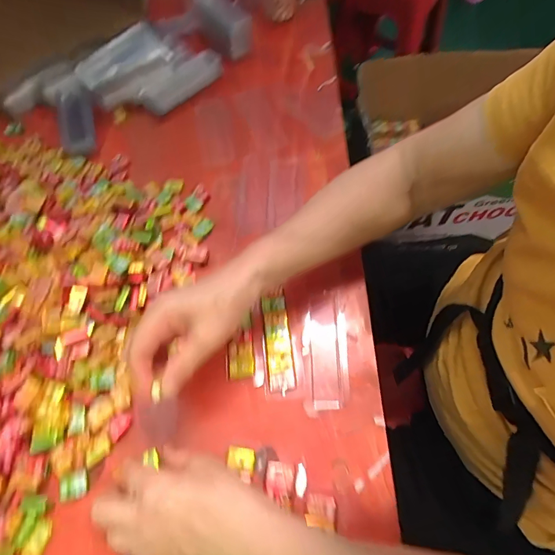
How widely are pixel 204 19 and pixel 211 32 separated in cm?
3.5

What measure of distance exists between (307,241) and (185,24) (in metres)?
0.56

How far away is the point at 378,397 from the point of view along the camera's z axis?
1.303 feet

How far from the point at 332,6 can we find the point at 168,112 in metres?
0.45

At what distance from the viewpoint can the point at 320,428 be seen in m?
0.38

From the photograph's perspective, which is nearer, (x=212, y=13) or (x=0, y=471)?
(x=0, y=471)

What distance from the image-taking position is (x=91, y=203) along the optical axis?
50.6 centimetres

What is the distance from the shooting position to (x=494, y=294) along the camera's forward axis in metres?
0.40

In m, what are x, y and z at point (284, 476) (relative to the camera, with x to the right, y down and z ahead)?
(0.006, 0.184, 0.357)

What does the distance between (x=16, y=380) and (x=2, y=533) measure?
130 mm

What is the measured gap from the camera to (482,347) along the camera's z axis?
1.248ft

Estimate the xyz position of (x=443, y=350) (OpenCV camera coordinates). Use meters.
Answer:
(0.188, 0.083, 0.437)

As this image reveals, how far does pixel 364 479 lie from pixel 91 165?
0.53 metres

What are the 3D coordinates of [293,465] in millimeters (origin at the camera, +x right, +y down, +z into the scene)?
(15, 177, 362)

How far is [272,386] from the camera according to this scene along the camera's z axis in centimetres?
40.1

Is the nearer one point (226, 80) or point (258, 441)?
point (258, 441)

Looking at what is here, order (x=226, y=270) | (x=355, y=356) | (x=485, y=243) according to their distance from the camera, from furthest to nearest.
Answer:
(x=485, y=243)
(x=355, y=356)
(x=226, y=270)

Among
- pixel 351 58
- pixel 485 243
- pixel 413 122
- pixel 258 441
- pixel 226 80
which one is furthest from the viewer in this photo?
pixel 351 58

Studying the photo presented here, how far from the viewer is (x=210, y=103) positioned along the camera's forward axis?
0.62 meters

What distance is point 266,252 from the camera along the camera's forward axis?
36.0cm

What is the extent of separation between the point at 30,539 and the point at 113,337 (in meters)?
0.19

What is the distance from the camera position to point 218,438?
383 mm

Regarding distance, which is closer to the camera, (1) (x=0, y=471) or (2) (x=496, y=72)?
(1) (x=0, y=471)
